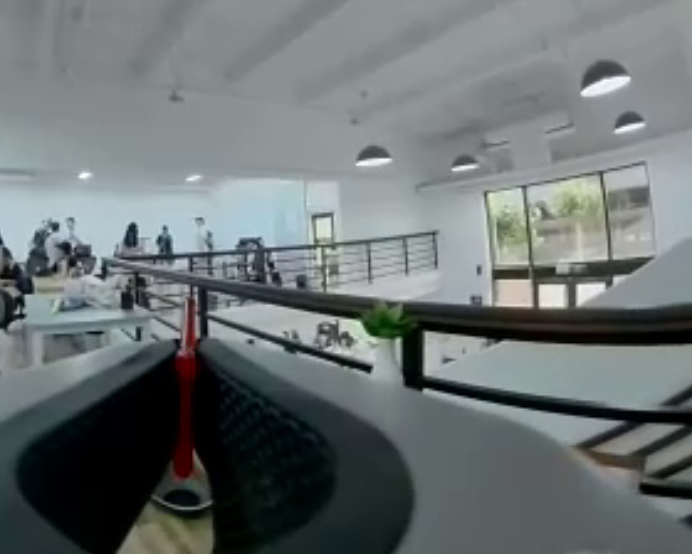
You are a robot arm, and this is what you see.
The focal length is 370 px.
- How far away does the surface at (127, 25) sit from the point where this was shot? Tell me briefly.
- Depth: 3.00 metres.
- distance camera the surface at (406, 40)
Tell me briefly.
- Maybe 4.68 metres.
- How far does the camera sit from the surface at (231, 11)? Tell me briefly.
- 3.36 metres from the camera.
- From where the camera is, is the surface at (349, 100) the more distant one compared to the surface at (431, 21)? Write 1 for yes and 0 for no.
- 1
- how far away is the surface at (416, 201) from the camera in this shot
Tell me briefly.
- Around 7.99 metres.
- how far is it the surface at (349, 100) to the surface at (416, 201)
Tell me briefly.
- They're about 2.66 metres apart.
